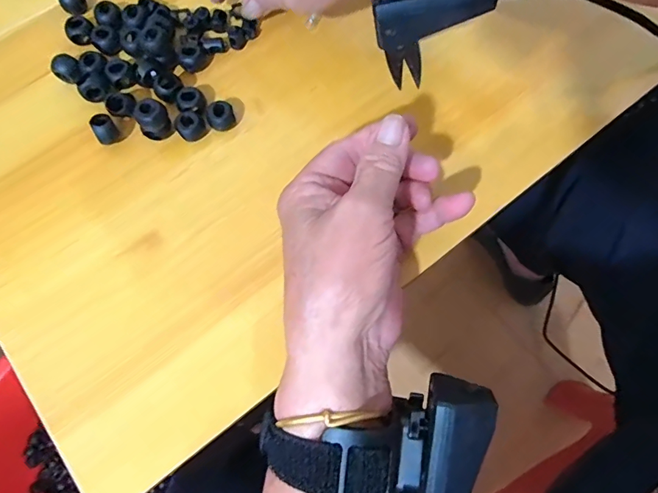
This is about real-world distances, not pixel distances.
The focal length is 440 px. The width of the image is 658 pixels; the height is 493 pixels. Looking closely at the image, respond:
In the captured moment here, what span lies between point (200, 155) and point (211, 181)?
0.019m

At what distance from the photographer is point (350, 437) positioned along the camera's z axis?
17.6 cm

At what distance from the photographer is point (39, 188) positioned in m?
0.263

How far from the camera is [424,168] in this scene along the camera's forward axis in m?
0.221

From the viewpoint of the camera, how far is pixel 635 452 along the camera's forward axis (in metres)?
0.333

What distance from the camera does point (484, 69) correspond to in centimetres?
28.4

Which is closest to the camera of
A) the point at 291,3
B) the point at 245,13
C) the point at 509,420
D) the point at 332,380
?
the point at 332,380

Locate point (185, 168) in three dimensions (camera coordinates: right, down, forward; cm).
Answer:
(-8.6, -4.7, 26.8)

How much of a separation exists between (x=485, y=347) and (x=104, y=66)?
0.662m

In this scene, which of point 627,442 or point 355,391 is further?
point 627,442

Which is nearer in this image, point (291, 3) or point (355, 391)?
point (355, 391)

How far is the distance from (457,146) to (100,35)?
0.233 m

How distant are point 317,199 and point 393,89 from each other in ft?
0.403

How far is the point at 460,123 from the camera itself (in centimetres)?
27.4

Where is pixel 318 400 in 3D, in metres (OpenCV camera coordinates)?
(-0.004, 0.062, 0.177)

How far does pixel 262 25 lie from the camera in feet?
0.978

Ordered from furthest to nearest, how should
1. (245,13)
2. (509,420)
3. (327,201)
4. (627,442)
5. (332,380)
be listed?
1. (509,420)
2. (627,442)
3. (245,13)
4. (327,201)
5. (332,380)

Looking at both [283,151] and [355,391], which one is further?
[283,151]

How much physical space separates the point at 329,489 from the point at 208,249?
140mm

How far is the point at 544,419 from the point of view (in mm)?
670

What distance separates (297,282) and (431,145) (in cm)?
13.9

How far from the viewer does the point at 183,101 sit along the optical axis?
0.874ft

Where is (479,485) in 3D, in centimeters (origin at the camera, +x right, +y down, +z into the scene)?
(21.8, 34.8, 64.6)
